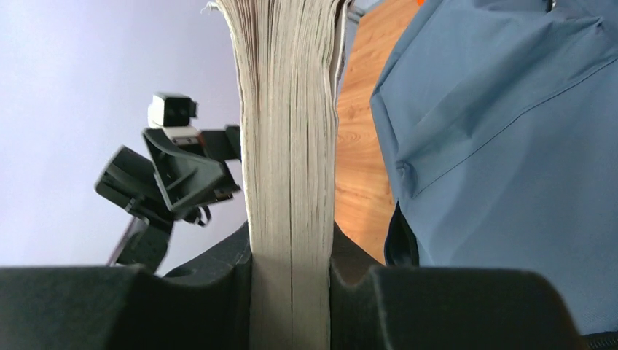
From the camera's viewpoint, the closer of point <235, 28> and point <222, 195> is point <235, 28>.
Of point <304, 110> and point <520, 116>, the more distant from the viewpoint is point <520, 116>.
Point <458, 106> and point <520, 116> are 5.5cm apart.
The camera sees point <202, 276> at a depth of 6.8cm.
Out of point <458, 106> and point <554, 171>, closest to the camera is point <554, 171>.
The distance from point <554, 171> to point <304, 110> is 20.2cm.
